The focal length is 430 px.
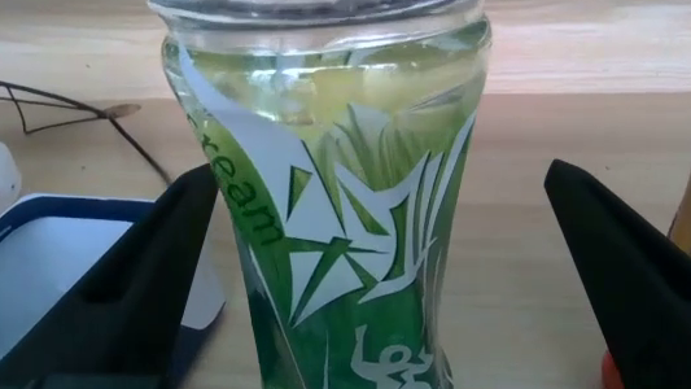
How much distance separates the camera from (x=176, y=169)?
0.412 m

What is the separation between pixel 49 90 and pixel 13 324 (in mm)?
416

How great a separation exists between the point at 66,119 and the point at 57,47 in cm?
8.1

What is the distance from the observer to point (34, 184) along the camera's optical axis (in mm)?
390

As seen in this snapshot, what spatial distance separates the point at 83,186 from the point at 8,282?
23.7cm

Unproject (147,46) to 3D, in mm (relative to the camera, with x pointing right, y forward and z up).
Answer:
(-207, 444, 155)

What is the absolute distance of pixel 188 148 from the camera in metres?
0.446

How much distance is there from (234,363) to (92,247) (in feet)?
0.293

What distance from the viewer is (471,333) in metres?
0.236

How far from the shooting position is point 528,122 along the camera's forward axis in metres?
0.405

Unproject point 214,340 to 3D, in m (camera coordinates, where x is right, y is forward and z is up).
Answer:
(-0.071, 0.233, -0.080)

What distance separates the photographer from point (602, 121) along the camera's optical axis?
398 mm

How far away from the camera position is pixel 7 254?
0.188 metres

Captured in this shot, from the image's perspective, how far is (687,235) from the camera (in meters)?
0.125

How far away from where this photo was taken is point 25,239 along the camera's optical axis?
0.194 meters

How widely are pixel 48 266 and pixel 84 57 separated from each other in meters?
0.360

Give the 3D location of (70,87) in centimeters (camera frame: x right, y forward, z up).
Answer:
(-30.7, 47.6, 12.0)

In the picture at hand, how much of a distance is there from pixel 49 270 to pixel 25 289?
0.037 feet
